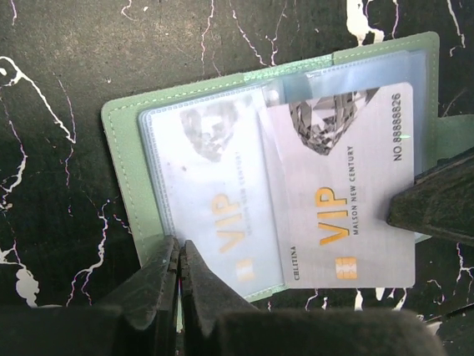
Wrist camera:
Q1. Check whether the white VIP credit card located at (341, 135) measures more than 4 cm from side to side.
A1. yes

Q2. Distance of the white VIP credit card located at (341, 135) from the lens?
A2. 137 mm

